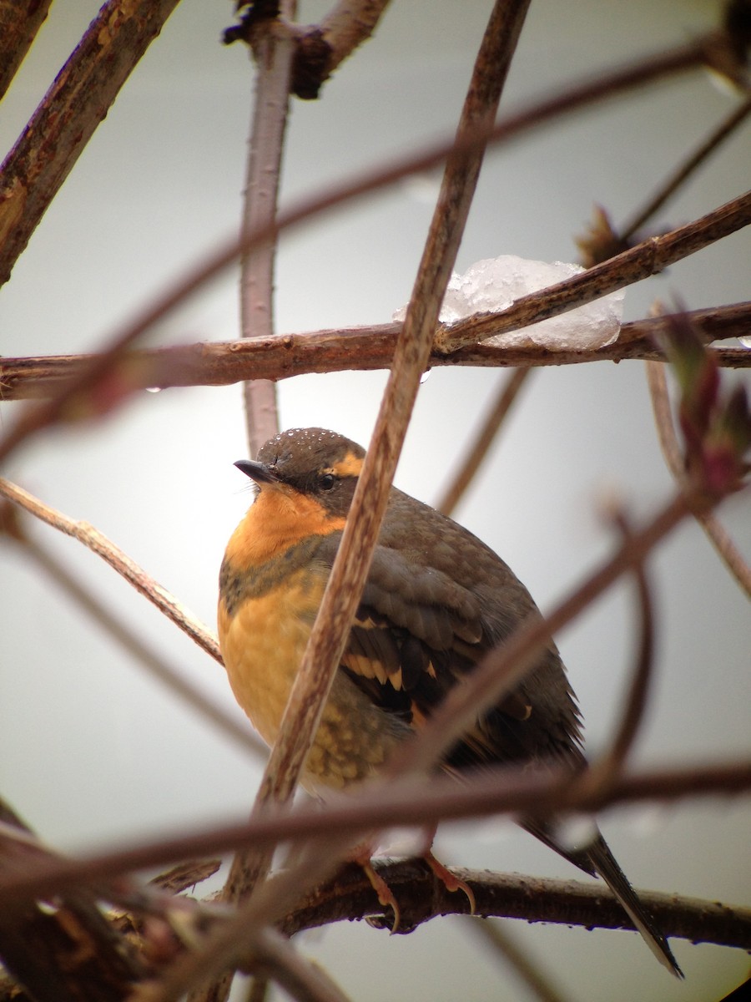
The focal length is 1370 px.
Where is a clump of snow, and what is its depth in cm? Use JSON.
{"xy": [524, 280], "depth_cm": 36.4}
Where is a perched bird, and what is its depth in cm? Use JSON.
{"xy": [390, 636], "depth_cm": 43.0}
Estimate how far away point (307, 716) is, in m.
0.28
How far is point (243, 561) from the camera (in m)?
0.47
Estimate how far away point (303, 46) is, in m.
0.45
